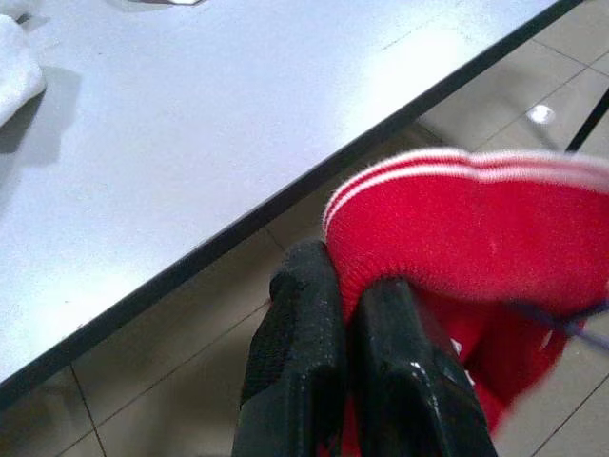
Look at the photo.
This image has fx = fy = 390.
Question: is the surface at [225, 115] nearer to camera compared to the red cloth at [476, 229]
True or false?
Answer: false

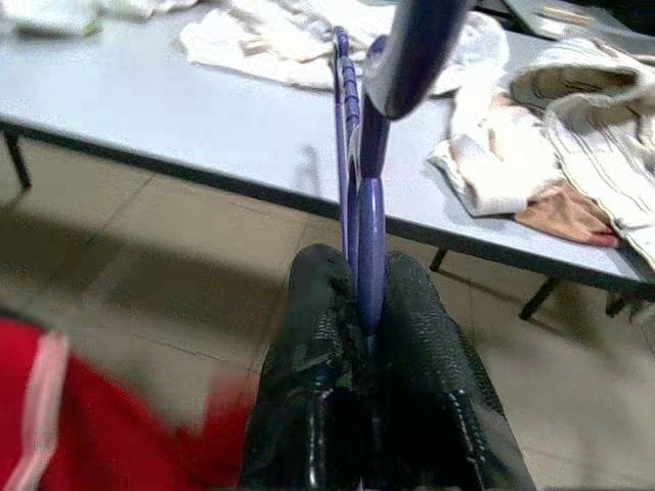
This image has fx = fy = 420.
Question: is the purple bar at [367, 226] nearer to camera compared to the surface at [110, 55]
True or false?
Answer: true

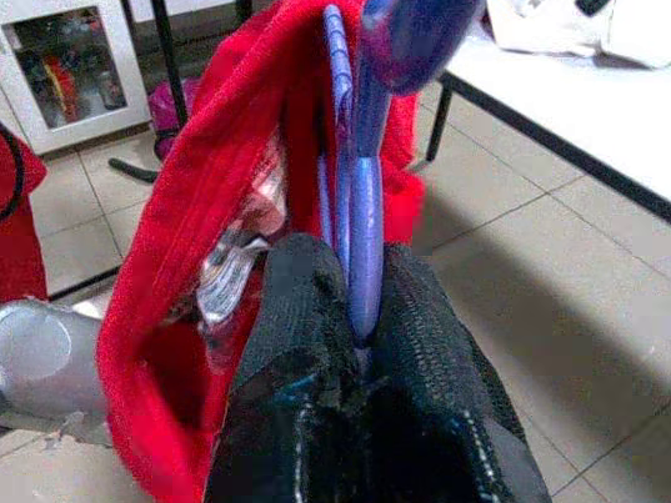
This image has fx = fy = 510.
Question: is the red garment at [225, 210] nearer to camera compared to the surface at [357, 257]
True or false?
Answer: false

